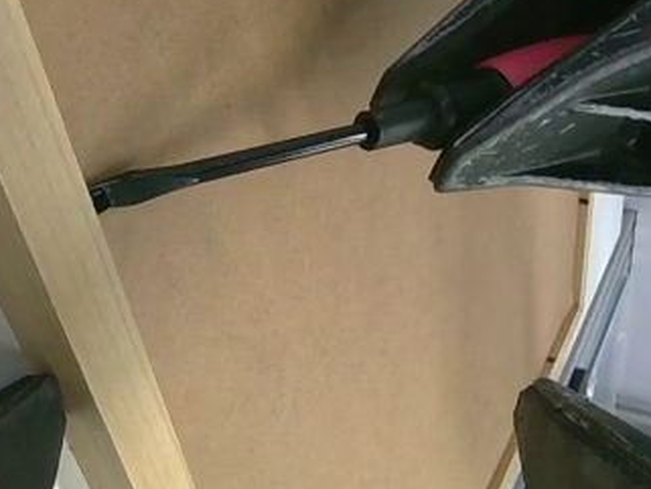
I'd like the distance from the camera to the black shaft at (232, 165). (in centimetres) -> 16.3 centimetres.
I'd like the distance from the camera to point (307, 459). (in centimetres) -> 25.0 centimetres.
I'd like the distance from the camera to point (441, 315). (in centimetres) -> 34.1 centimetres.
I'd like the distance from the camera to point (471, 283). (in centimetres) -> 37.4 centimetres.
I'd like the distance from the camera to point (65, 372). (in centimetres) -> 13.7 centimetres.
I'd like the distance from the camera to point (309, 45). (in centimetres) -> 20.4 centimetres.
